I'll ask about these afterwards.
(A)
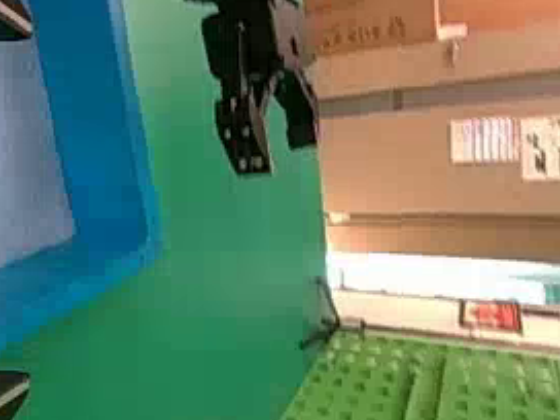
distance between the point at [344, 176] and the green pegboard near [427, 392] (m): 1.74
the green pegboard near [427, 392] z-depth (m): 0.94
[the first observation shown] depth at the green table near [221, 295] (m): 0.71
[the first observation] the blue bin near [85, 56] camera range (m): 0.38
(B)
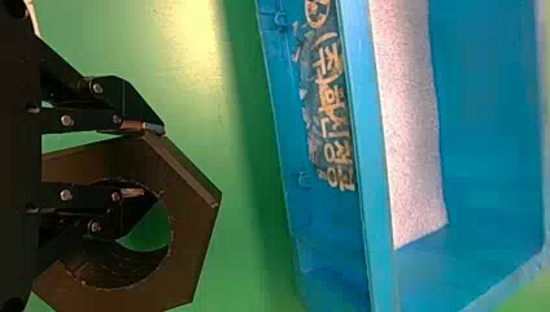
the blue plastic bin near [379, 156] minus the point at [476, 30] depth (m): -0.12
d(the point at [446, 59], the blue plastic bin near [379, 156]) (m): 0.22
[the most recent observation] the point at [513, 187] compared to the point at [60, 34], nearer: point at [60, 34]
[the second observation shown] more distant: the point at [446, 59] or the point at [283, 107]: point at [446, 59]
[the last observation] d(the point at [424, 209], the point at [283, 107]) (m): 0.21
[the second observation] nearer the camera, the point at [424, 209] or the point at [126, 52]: point at [126, 52]
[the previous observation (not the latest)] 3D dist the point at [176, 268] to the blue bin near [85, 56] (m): 0.31
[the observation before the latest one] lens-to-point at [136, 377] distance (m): 0.53
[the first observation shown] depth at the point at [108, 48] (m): 0.37
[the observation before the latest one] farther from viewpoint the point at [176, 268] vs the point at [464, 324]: point at [464, 324]
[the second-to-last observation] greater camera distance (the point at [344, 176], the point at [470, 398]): point at [344, 176]
